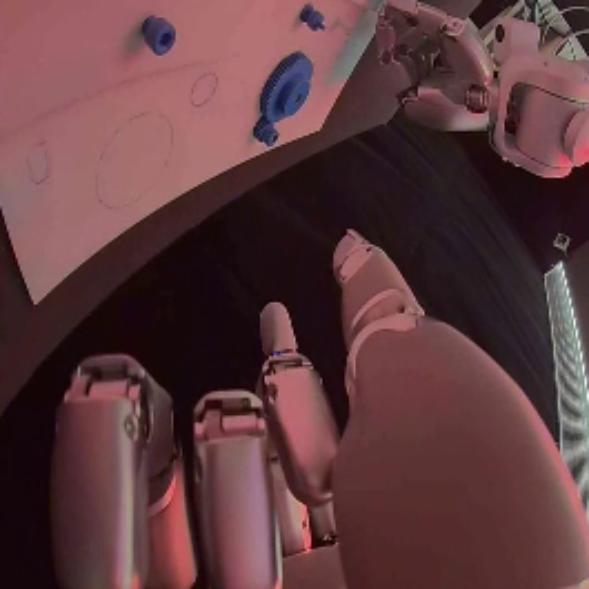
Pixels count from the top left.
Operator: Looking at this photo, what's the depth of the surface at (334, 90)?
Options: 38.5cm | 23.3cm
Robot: 38.5cm
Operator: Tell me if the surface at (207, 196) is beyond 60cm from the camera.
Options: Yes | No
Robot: No
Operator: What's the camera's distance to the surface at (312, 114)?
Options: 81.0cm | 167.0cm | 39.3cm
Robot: 39.3cm
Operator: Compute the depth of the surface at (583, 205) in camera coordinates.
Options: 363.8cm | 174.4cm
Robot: 174.4cm
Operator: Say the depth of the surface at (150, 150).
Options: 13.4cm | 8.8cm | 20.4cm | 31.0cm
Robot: 20.4cm
